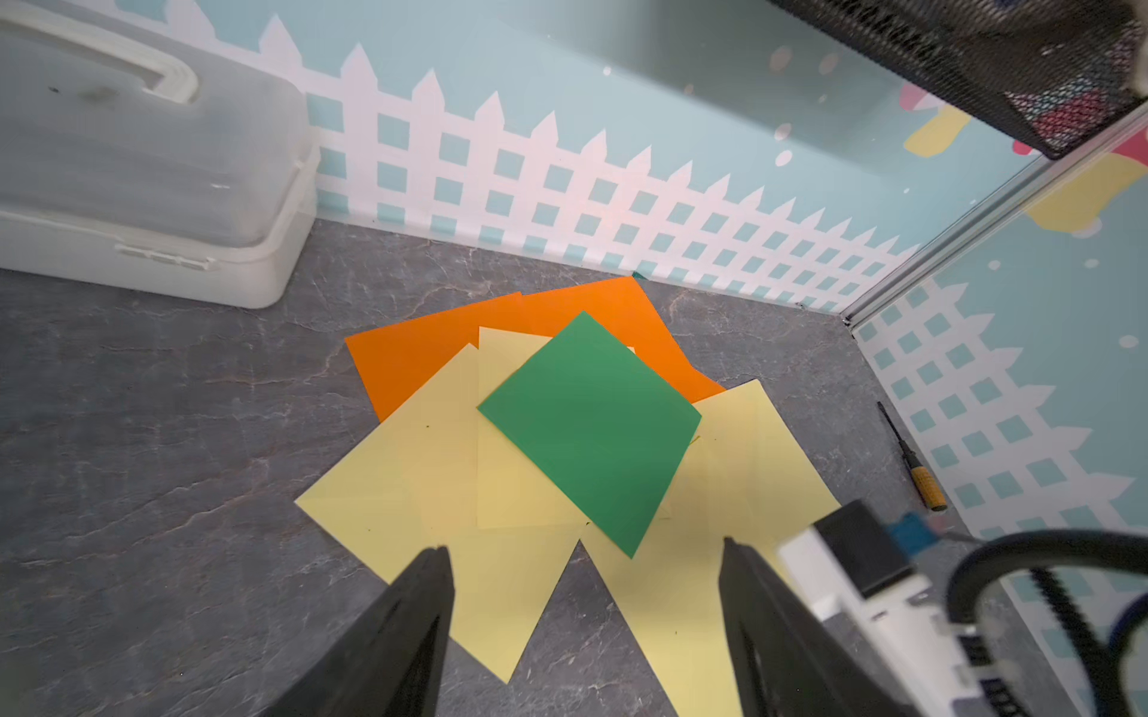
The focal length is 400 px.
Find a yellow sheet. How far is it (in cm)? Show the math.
Location: (392, 501)
Edge pixels: (383, 422), (546, 601)
Size in the image = √((546 − 383)² + (601 − 422)²) = 242 px
Physical size ≈ 19.4 cm
Depth = focal length × physical size / size in the image = 400 × 19.4 / 242 = 32.1 cm
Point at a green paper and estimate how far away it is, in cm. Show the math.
Location: (588, 411)
Edge pixels: (532, 357), (667, 488)
Size in the image = √((667 − 532)² + (488 − 357)²) = 188 px
Physical size ≈ 19.3 cm
Depth = focal length × physical size / size in the image = 400 × 19.3 / 188 = 41.1 cm
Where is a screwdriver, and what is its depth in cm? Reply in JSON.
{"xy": [927, 484], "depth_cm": 55.8}
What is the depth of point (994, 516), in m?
0.60
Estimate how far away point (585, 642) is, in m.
0.31
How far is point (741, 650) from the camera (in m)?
0.09
